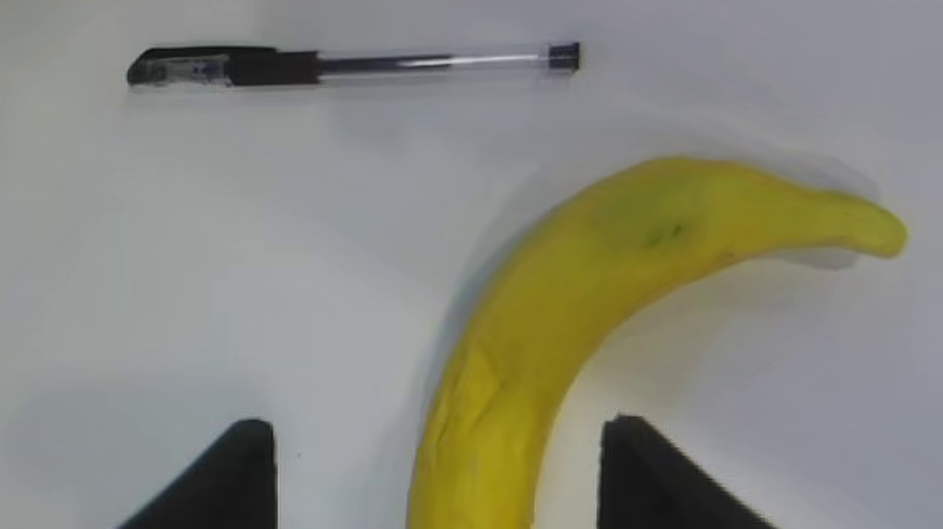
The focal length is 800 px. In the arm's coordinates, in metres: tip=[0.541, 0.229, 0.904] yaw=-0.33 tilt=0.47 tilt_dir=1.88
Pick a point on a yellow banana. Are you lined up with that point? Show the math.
Yellow banana: pixel (551, 342)
Going straight down, the gripper lands at: (533, 389)
Error right in the image ≈ 0.005 m
Error up in the image ≈ 0.012 m
Image right, in the arm's axes = (cos(yaw), sin(yaw)) = (cos(-0.33), sin(-0.33)) = (0.946, -0.324)
Image up, in the arm's axes = (-sin(yaw), cos(yaw)) = (0.324, 0.946)
Move = error right × image right + error up × image up = 0.005 × (0.946, -0.324) + 0.012 × (0.324, 0.946) = (0.009, 0.010) m
New position = tip + move = (0.541, 0.229) + (0.009, 0.010) = (0.550, 0.239) m
Length of the move = √(0.009² + 0.010²) = 0.013 m
Lined up (within 0.02 m)? 0.013 < 0.02, so yes
